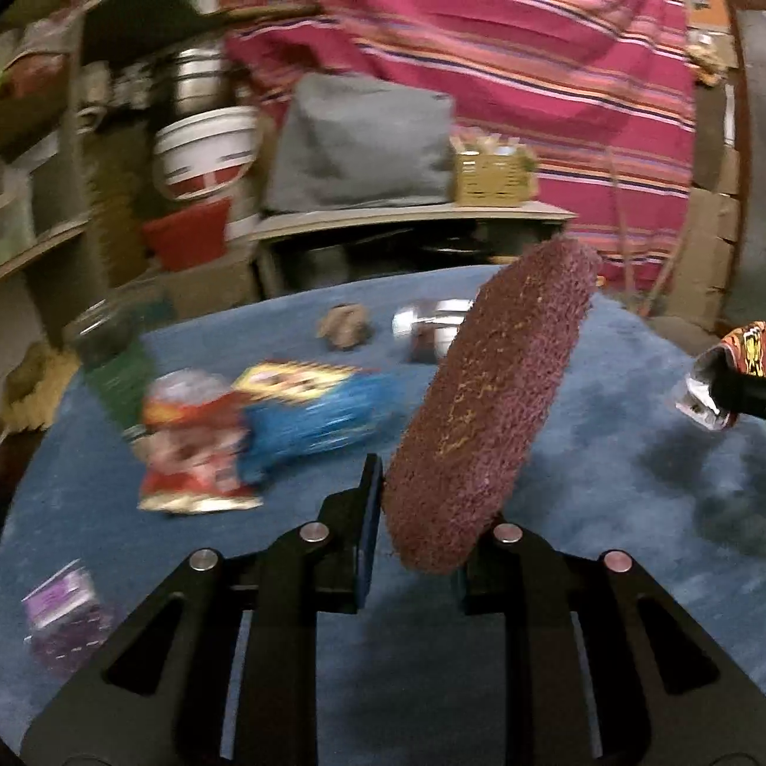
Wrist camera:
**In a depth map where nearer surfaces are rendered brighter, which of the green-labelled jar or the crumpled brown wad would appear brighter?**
the green-labelled jar

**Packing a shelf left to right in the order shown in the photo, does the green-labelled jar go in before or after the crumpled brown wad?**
before

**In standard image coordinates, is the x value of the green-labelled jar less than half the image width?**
yes

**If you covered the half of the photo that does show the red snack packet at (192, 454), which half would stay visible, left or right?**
right

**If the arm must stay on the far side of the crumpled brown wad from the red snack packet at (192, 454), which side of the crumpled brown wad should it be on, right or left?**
right

